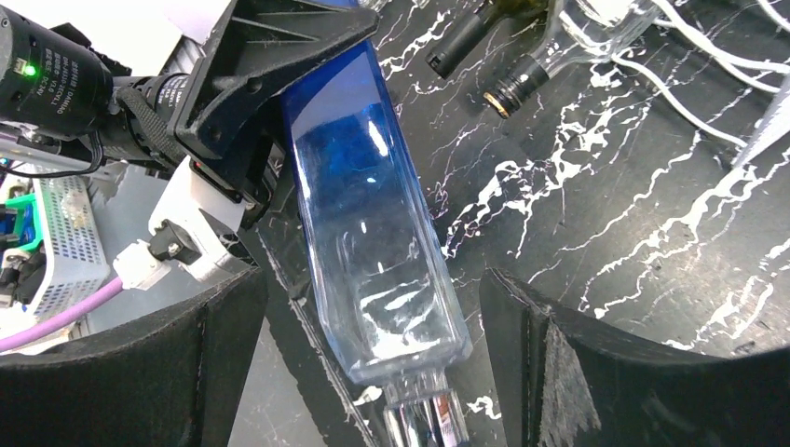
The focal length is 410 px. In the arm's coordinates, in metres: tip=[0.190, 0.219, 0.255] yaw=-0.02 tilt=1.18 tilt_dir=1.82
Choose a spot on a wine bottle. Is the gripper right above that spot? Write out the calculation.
Wine bottle: pixel (472, 25)
Going straight down, the gripper lands at: (424, 283)
Offset right in the picture: about -0.017 m, after correcting for the viewing angle (in raw pixels, the point is right of the landing spot)
Offset up in the picture: about 0.241 m
Picture right, in the arm's axes = (cos(yaw), sin(yaw)) = (cos(-0.02), sin(-0.02)) = (1.000, -0.020)
Picture up, in the arm's axes = (-sin(yaw), cos(yaw)) = (0.020, 1.000)
Move = offset right * picture right + offset up * picture up = -0.017 * (1.000, -0.020) + 0.241 * (0.020, 1.000) = (-0.012, 0.241) m
Goal = tip + move = (0.190, 0.219) + (-0.012, 0.241) = (0.178, 0.460) m
Length of the move = sqrt((-0.012)^2 + 0.241^2) = 0.241 m
Lined up (within 0.02 m)? 0.241 >= 0.02, so no
